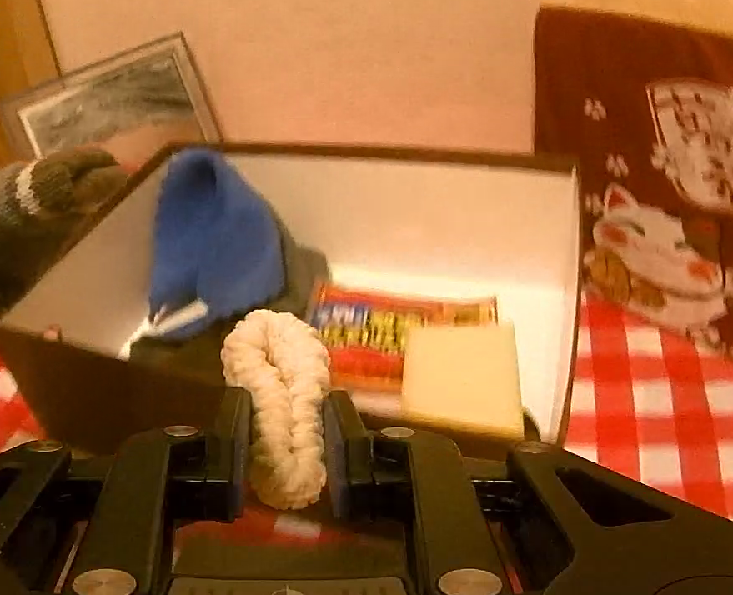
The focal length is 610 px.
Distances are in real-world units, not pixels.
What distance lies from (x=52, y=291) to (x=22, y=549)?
0.381 meters

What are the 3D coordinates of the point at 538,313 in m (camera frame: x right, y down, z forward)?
(0.132, 0.014, 0.469)

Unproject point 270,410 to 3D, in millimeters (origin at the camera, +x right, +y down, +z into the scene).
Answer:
(-21, 25, 134)

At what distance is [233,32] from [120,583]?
66.6 centimetres

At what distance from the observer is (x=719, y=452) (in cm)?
34.8

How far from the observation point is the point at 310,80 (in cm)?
64.7

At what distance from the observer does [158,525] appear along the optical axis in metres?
0.068

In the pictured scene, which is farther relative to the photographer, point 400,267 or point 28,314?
point 400,267

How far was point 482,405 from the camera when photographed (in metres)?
0.343

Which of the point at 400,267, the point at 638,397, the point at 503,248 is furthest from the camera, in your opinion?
the point at 400,267

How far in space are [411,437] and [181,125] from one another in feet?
2.005

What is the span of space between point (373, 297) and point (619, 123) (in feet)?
0.735

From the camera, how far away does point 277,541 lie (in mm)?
342

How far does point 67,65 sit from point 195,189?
0.387m

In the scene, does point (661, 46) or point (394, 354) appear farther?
point (394, 354)

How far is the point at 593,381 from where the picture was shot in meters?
0.411

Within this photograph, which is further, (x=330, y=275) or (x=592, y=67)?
(x=330, y=275)

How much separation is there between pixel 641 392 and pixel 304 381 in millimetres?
330

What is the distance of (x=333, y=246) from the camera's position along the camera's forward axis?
524 mm

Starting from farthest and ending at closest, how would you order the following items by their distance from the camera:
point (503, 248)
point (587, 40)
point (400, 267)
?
point (400, 267) > point (503, 248) > point (587, 40)

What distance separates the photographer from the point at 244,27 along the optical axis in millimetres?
621

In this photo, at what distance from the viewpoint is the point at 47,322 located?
1.296 feet

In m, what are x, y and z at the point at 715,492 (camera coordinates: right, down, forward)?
(0.217, 0.121, 0.327)
